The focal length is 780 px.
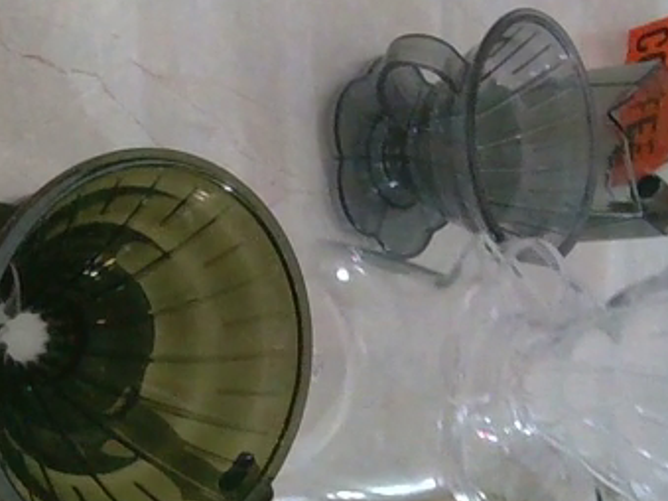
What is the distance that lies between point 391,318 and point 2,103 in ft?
0.71

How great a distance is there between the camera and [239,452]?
22.3 cm

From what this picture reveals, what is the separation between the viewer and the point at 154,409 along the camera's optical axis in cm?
23.5

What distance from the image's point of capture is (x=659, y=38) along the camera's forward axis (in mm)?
581

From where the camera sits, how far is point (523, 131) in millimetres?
394

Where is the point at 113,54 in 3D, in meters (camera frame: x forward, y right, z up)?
(0.275, -0.080, 0.071)

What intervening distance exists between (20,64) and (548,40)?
22.8cm

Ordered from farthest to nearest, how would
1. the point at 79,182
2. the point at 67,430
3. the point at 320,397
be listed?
the point at 320,397 > the point at 67,430 > the point at 79,182

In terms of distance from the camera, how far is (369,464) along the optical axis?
377 mm

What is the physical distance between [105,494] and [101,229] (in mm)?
74

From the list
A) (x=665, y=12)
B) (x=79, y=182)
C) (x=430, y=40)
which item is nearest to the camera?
(x=79, y=182)

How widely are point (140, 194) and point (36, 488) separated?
0.08 metres

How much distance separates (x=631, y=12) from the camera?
0.61 meters

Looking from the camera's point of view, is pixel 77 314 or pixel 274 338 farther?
pixel 77 314

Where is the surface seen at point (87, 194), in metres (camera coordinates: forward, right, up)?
(0.188, -0.061, 0.014)

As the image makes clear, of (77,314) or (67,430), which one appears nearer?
(67,430)

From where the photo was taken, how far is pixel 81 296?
24.8 centimetres

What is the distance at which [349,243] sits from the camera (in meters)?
0.37

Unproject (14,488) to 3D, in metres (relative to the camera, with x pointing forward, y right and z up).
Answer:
(0.164, -0.071, -0.053)

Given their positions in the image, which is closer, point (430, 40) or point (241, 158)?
point (241, 158)

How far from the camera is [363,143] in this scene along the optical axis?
37.1 cm

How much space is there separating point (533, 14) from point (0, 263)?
0.26 metres

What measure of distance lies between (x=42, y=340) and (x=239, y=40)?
14.8cm
